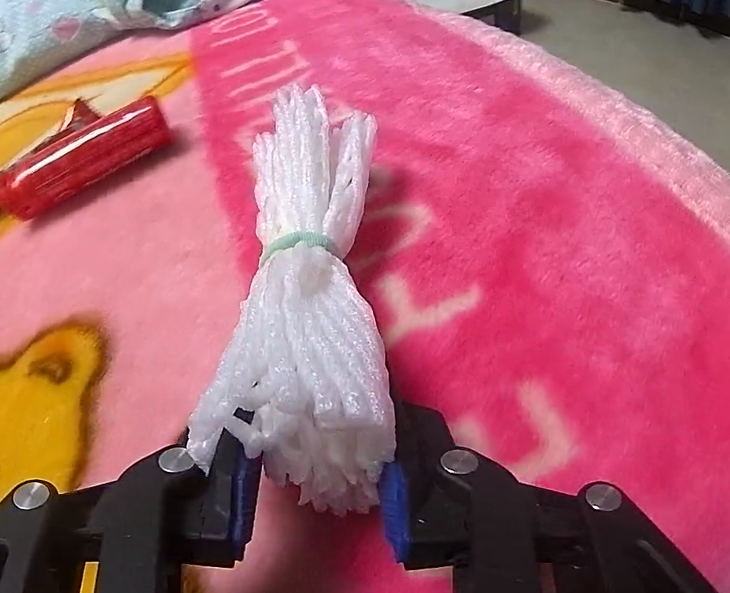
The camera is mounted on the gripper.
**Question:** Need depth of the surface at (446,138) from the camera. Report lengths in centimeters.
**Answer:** 19.4cm.

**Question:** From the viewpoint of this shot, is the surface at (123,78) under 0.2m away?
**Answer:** Nope.

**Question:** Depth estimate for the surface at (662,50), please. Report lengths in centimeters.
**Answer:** 128.2cm.

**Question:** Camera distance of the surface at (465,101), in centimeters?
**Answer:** 20.8cm.

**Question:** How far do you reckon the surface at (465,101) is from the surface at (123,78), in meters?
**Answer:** 0.254m.

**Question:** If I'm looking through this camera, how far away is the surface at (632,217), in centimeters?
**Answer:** 15.1cm.

